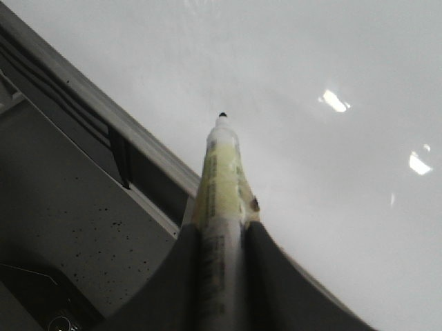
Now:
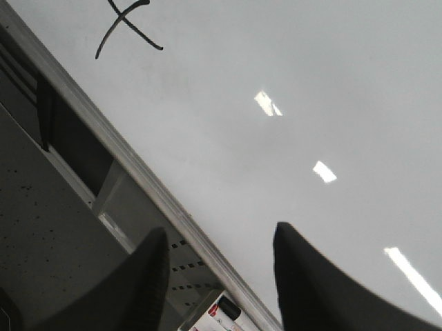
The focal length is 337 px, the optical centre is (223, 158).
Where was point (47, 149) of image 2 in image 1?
[128, 187]
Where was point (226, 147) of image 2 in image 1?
[310, 167]
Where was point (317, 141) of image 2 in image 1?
[429, 141]
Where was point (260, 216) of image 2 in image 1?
[367, 244]
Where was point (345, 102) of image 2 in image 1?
out of view
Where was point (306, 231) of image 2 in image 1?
[432, 256]
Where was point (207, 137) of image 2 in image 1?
[285, 158]
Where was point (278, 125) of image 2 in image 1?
[372, 130]
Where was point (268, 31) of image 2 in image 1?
[340, 21]
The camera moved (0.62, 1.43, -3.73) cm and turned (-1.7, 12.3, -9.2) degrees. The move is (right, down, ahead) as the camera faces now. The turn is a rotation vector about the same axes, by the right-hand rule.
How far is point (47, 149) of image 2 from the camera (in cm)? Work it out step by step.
In image 1: (128, 187)
Lens distortion: small
Without the rotation = (128, 187) rotated by (1.7, -12.3, 9.2) degrees = (41, 156)
Disparity in y = 156 − 149 = 7 px, too small to triangulate
Depth by eye ≈ 65.3 cm
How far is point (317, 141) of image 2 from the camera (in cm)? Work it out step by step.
In image 1: (429, 141)
Lens distortion: small
Without the rotation = (429, 141) rotated by (1.7, -12.3, 9.2) degrees = (341, 158)
Disparity in x = 341 − 317 = 24 px
Pixels from centre = 341 − 223 = 118 px
Depth = (focal length × move right − pixels from centre × move ahead) ÷ disparity = (337 × 0.62 − 118 × (-3.73)) ÷ 24 = (208.94 − (-440.14)) ÷ 24 = 649.08 ÷ 24 = 27.0 cm
